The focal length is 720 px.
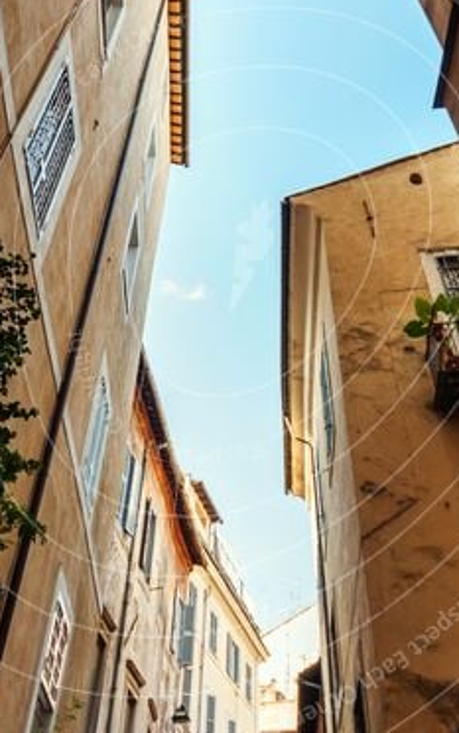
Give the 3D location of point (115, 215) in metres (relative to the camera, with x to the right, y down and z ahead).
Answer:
(-2.08, -2.81, 13.15)

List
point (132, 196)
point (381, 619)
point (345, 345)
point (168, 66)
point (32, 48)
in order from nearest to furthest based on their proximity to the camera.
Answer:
1. point (32, 48)
2. point (381, 619)
3. point (345, 345)
4. point (132, 196)
5. point (168, 66)

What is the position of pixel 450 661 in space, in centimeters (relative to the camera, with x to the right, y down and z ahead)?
(271, 355, 911)

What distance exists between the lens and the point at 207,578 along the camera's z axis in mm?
26598

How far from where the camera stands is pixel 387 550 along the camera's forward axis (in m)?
10.1

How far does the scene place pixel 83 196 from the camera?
11.0 meters

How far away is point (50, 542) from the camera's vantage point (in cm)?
985

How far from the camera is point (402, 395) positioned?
11.8m

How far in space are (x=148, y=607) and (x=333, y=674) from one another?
5008mm

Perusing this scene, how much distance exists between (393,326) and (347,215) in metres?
3.41

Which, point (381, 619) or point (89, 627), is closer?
point (381, 619)

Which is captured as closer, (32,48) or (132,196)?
(32,48)

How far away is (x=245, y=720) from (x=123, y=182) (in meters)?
22.7

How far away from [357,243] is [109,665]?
9.64 m

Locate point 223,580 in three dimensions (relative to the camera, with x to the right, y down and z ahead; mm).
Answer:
(-184, 7972, 28306)

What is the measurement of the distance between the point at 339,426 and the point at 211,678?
53.1 ft

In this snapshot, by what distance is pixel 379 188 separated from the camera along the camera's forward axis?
15.2m

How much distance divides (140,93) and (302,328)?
7.29 m

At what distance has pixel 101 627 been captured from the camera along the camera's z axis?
14.1m

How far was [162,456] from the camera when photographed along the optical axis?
20243mm

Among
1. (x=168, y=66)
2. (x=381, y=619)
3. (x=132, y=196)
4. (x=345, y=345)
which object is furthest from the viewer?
(x=168, y=66)

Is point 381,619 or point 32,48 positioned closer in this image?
point 32,48

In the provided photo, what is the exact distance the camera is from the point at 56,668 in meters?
10.7
